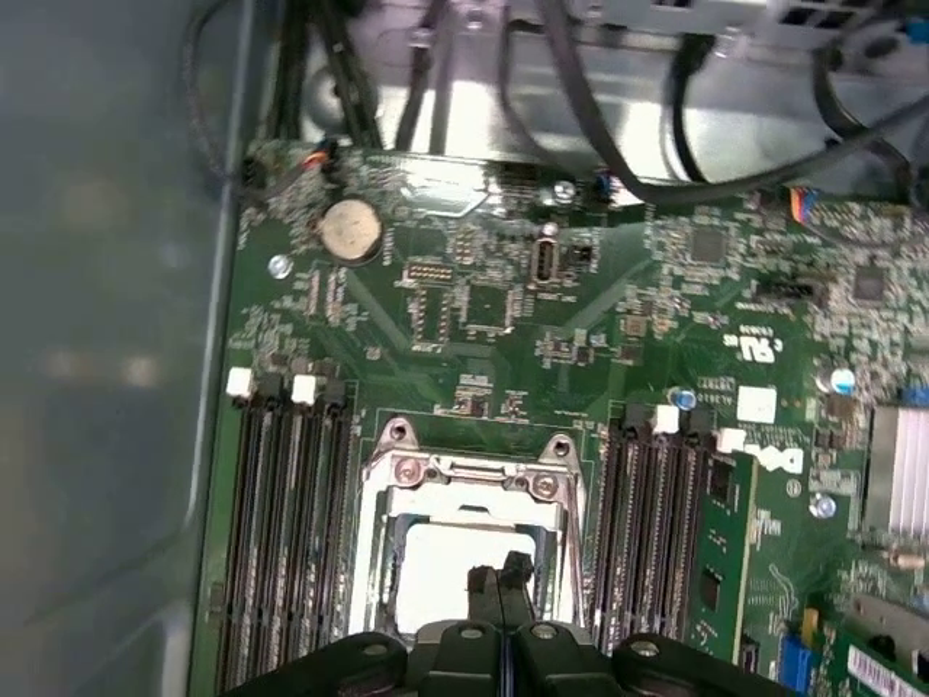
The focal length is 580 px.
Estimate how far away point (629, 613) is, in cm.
19.6
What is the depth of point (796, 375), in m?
0.20
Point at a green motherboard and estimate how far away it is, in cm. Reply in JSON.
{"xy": [714, 349], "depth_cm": 20.0}
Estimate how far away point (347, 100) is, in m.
0.21
